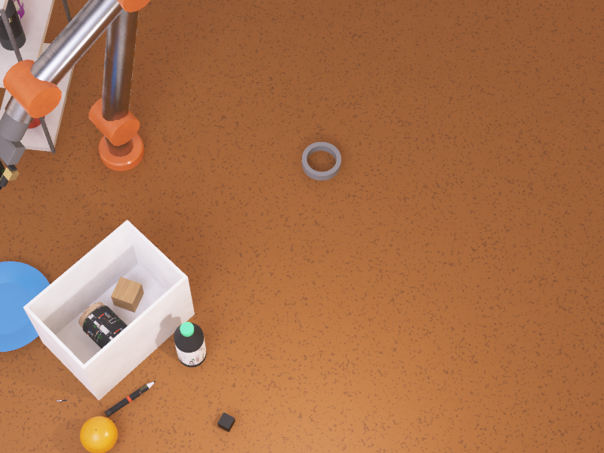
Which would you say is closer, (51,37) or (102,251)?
(102,251)

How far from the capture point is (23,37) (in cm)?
254.7

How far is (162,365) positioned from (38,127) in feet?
2.382

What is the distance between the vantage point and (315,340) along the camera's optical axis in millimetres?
2563

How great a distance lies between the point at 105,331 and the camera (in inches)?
97.48

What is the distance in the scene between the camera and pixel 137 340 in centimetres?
241.6

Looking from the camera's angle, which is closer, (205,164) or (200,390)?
(200,390)

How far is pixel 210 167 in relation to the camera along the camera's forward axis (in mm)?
2765

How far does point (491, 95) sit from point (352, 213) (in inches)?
20.44

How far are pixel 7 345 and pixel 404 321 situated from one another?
93.3 cm

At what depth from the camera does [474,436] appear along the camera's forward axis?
246.7 centimetres

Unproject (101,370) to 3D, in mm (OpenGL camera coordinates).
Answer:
(-438, -315, -2372)

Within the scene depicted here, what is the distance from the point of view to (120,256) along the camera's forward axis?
99.73 inches

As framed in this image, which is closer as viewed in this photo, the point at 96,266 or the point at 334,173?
the point at 96,266

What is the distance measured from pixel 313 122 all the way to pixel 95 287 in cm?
72.0

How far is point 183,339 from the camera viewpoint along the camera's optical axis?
2408 millimetres

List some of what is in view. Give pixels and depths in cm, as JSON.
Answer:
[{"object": "block", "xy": [226, 422], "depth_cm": 244.1}, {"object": "marker", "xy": [128, 399], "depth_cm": 247.5}]

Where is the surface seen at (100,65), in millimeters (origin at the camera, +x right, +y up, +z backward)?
(-540, 431, -2897)
